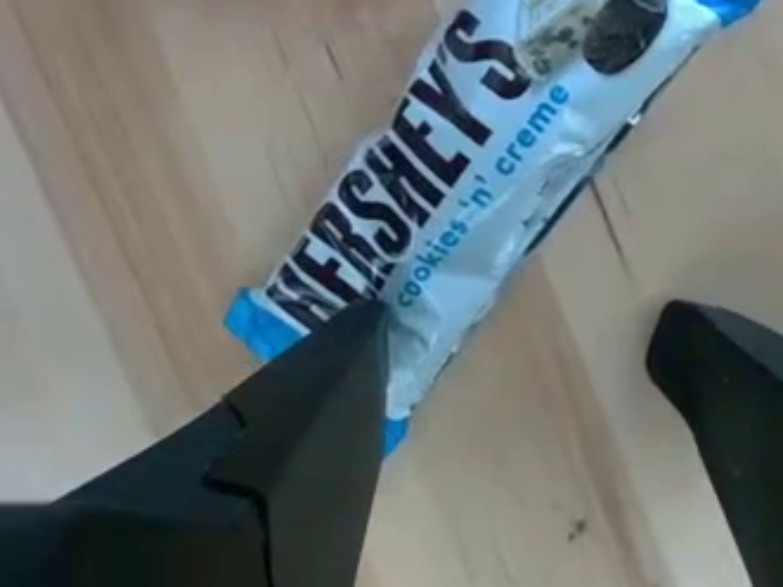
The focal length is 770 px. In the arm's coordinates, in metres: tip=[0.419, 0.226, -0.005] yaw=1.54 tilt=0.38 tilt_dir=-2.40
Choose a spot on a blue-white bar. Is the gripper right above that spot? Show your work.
Blue-white bar: at (479, 150)
Going straight down, the gripper lands at: (559, 344)
Gap right in the picture ≈ -0.007 m
Gap up in the picture ≈ 0.027 m
Picture right, in the arm's axes = (cos(yaw), sin(yaw)) = (cos(1.54), sin(1.54)) = (0.031, 1.000)
Picture up, in the arm's axes = (-sin(yaw), cos(yaw)) = (-1.000, 0.031)
Move = gap right × picture right + gap up × picture up = -0.007 × (0.031, 1.000) + 0.027 × (-1.000, 0.031) = (-0.027, -0.006) m
New position = tip + move = (0.419, 0.226) + (-0.027, -0.006) = (0.392, 0.220) m
Length of the move = √((-0.027)² + (-0.006)²) = 0.028 m
Lined up (within 0.02 m)? 0.028 ≥ 0.02, so no
